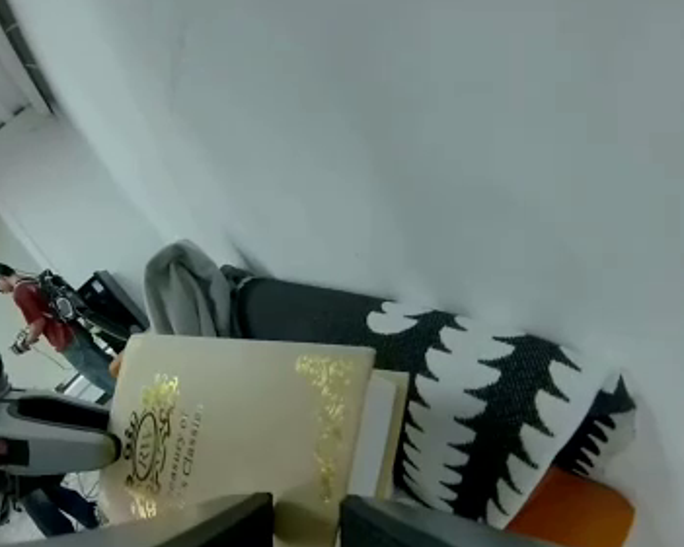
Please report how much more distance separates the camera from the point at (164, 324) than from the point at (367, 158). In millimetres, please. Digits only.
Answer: 232
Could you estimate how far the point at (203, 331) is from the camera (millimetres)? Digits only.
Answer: 444
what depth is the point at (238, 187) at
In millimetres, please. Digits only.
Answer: 412
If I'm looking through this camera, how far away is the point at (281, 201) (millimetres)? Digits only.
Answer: 349
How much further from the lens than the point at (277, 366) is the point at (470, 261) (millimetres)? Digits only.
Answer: 69
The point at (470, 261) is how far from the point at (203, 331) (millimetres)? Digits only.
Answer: 411
